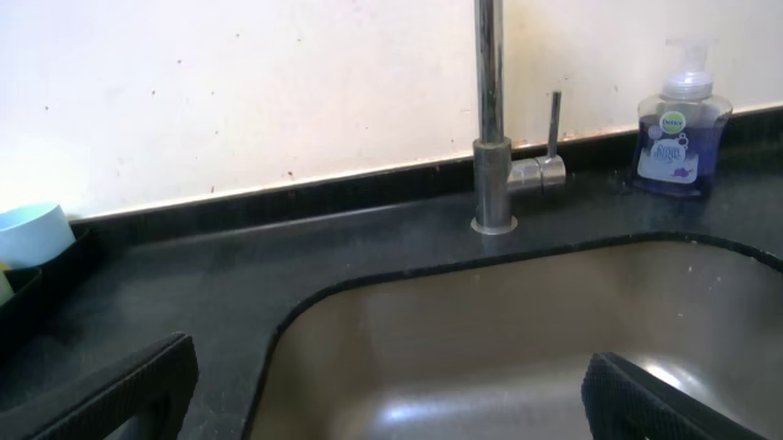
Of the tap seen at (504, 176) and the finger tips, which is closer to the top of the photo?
the tap seen at (504, 176)

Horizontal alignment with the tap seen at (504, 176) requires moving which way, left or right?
right

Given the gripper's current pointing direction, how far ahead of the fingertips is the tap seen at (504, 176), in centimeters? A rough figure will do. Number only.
29

